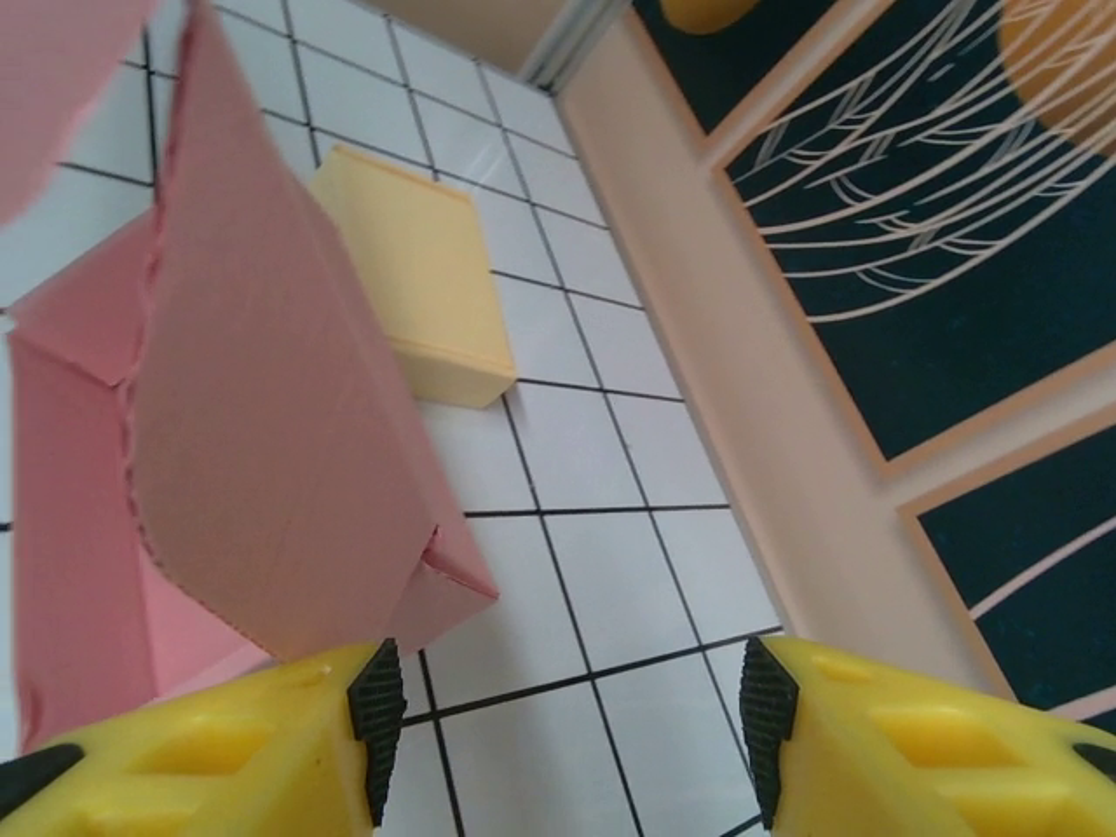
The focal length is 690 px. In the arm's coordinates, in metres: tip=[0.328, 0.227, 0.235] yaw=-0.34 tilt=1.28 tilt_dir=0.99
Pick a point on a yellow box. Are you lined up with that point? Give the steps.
Yellow box: pixel (419, 279)
Spot straight below the gripper: below the picture
Gap right in the picture: about 0.027 m
Gap up in the picture: about 0.295 m
Picture right, in the arm's axes = (cos(yaw), sin(yaw)) = (cos(-0.34), sin(-0.34)) = (0.943, -0.333)
Picture up, in the arm's axes = (-sin(yaw), cos(yaw)) = (0.333, 0.943)
Move = gap right * picture right + gap up * picture up = 0.027 * (0.943, -0.333) + 0.295 * (0.333, 0.943) = (0.124, 0.269) m
New position = tip + move = (0.328, 0.227) + (0.124, 0.269) = (0.452, 0.496) m
Length of the move = sqrt(0.124^2 + 0.269^2) = 0.296 m
Lined up (within 0.02 m)? 0.296 >= 0.02, so no
